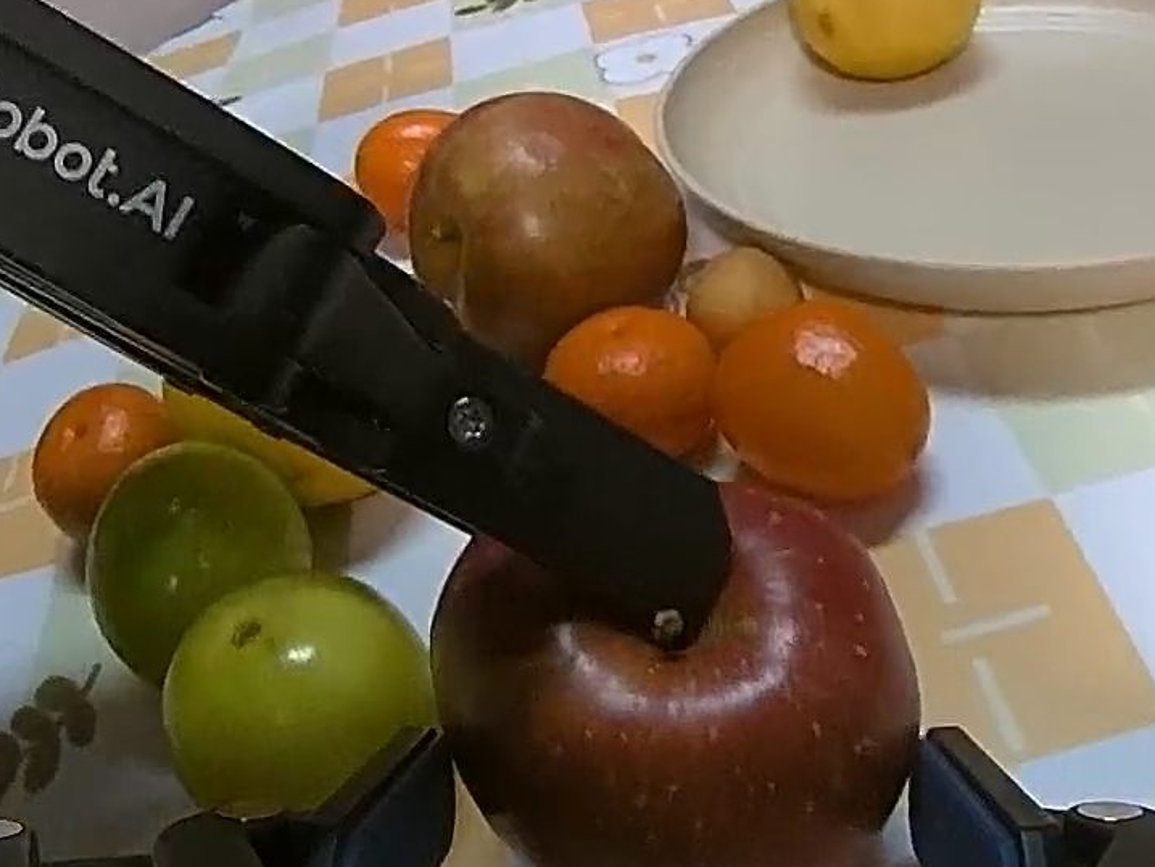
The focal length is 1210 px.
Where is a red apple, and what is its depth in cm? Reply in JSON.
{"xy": [716, 784], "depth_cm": 11.9}
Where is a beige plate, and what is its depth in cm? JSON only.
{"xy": [1136, 129], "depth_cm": 31.0}
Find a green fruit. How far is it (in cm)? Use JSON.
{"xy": [295, 682], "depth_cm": 18.2}
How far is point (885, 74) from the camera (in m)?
0.350
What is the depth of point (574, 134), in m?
0.261
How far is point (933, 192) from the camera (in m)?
0.307
